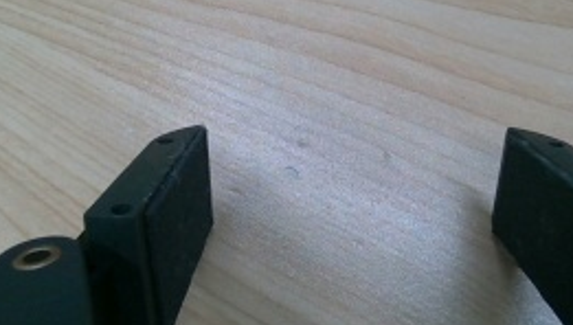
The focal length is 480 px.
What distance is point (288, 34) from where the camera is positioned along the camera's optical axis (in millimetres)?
131

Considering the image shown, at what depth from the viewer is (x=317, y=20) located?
0.434 feet

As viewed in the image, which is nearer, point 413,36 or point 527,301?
point 527,301

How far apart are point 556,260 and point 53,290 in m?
0.071

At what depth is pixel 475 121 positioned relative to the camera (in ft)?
0.378

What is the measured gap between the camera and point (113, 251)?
0.065m

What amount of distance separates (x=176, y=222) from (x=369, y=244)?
45mm

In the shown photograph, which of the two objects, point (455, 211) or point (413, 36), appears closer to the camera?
point (455, 211)

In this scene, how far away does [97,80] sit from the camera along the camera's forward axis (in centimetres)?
12.7

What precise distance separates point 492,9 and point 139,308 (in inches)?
4.71

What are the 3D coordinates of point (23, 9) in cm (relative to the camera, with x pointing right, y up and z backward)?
(-7.6, 4.4, -14.0)

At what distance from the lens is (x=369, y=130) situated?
4.57 inches

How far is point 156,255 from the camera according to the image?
0.068 m

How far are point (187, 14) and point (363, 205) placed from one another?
0.075 metres

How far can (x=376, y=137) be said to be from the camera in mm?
115

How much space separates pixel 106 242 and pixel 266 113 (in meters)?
0.062

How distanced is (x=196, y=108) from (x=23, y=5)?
0.214ft

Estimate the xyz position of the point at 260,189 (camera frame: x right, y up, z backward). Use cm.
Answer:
(-0.6, -0.6, -11.1)

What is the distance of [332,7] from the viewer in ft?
0.440

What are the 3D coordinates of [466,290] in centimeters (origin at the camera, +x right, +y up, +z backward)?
(3.8, -2.7, -9.8)

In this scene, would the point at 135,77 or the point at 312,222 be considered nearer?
the point at 312,222
